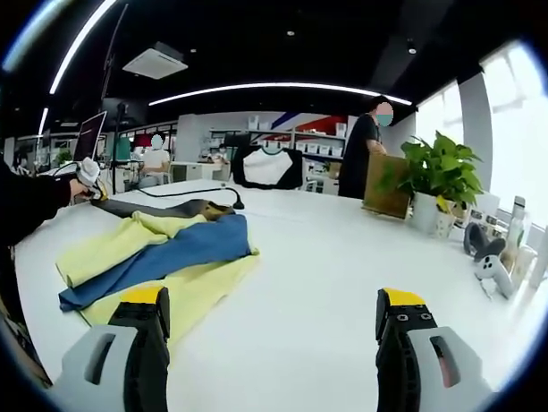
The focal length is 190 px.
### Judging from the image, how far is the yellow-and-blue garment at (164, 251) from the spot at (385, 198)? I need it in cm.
79.7 cm.

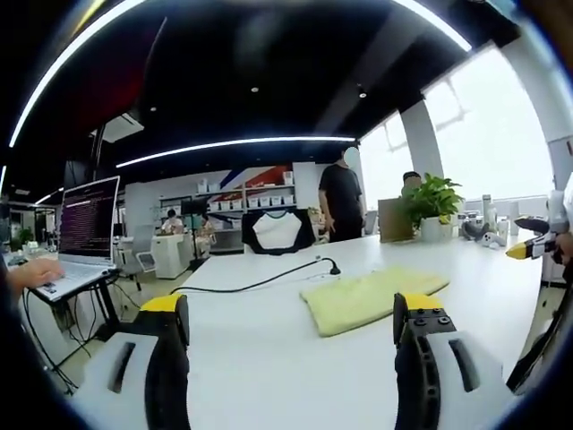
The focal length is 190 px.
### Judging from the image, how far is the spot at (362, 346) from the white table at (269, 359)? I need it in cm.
14.2 cm.

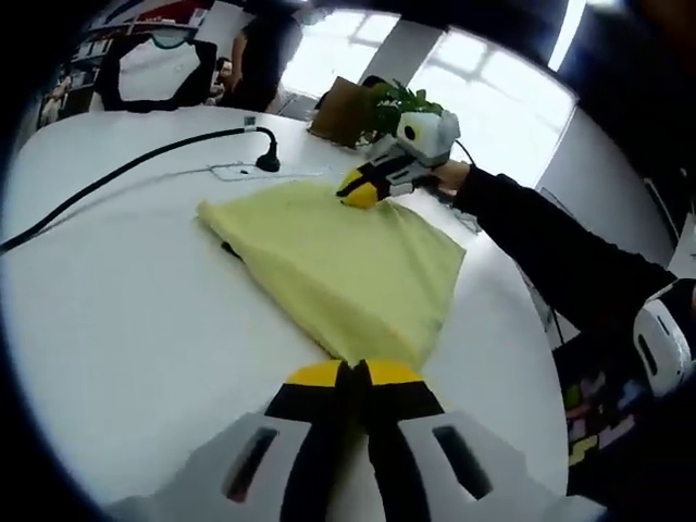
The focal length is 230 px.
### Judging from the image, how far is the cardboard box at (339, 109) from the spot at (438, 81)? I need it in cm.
206.5 cm.

